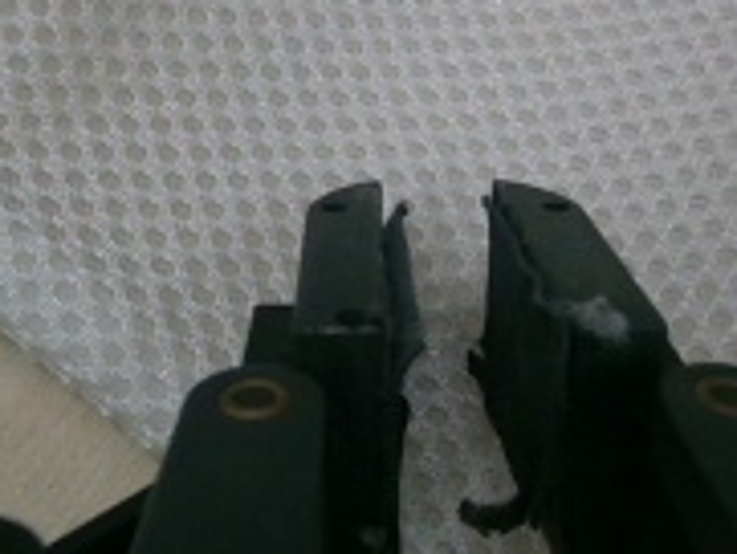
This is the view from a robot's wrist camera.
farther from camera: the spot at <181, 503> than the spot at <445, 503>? Nope
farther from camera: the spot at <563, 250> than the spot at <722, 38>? Nope
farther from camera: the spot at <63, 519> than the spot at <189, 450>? Yep
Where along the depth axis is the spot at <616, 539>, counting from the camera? 0.076 meters
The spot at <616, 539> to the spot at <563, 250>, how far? 0.025 meters
